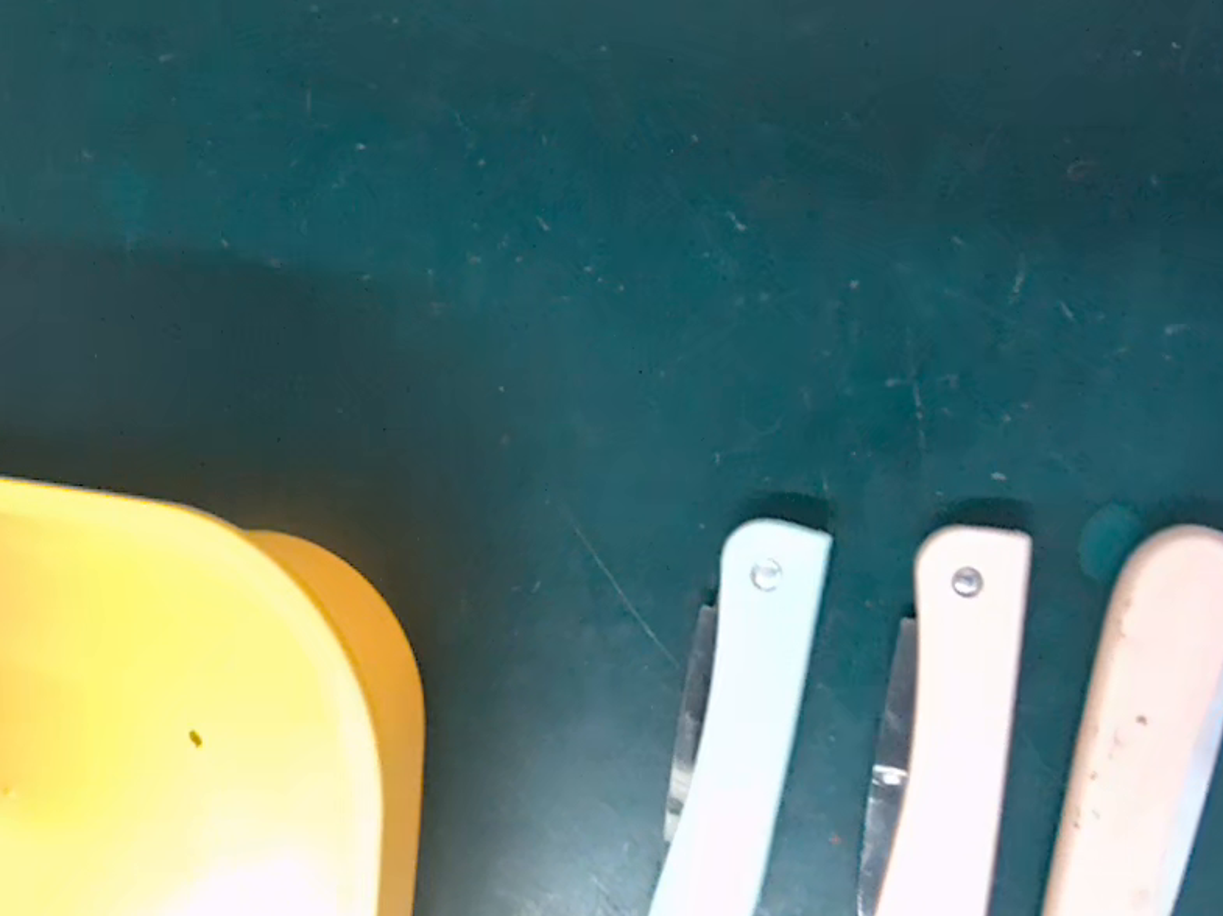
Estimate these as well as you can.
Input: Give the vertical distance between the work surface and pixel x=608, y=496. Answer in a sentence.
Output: Its height is 0.0 cm.
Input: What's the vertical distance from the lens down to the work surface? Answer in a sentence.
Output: The camera is at 24.3 cm.
